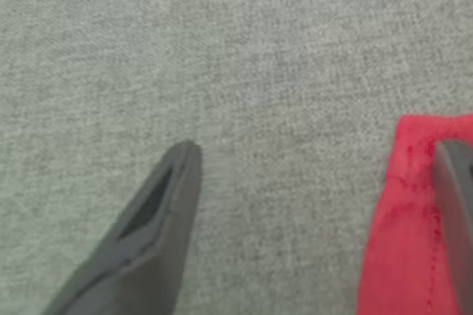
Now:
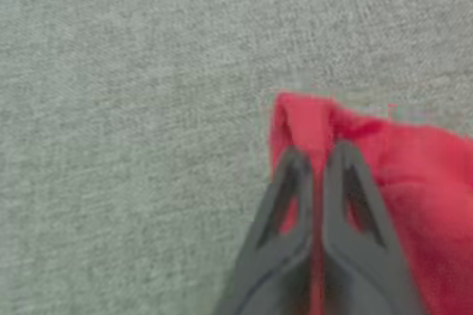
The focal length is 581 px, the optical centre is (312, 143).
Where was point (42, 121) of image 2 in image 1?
[138, 93]
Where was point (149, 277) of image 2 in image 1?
[256, 256]
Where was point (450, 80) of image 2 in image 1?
out of view
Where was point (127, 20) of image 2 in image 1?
out of view
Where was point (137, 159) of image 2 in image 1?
[239, 135]
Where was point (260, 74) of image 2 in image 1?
[365, 55]
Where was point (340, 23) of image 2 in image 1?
[447, 5]
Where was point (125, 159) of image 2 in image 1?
[226, 135]
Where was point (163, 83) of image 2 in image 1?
[263, 59]
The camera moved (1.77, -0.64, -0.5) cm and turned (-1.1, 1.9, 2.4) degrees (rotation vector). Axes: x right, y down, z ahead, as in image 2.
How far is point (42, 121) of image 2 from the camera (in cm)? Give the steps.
Same point in image 1: (138, 93)
Lens distortion: small
Corrected for the turn = (138, 93) rotated by (1.1, -1.9, -2.4) degrees = (114, 89)
Disparity in x = 114 - 42 = 72 px
Pixels from centre = 114 - 312 = -198 px
Depth = (focal length * move right - pixels from centre * move ahead) / disparity = (581 * 1.77 - (-198) * (-0.5)) / 72 = (1028.37 - 99) / 72 = 929.37 / 72 = 12.9 cm
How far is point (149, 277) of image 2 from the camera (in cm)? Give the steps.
Same point in image 1: (256, 256)
Lens distortion: small
Corrected for the turn = (256, 256) rotated by (1.1, -1.9, -2.4) degrees = (241, 247)
Disparity in x = 241 - 149 = 92 px
Pixels from centre = 241 - 312 = -71 px
Depth = (focal length * move right - pixels from centre * move ahead) / disparity = (581 * 1.77 - (-71) * (-0.5)) / 92 = (1028.37 - 35.5) / 92 = 992.87 / 92 = 10.8 cm
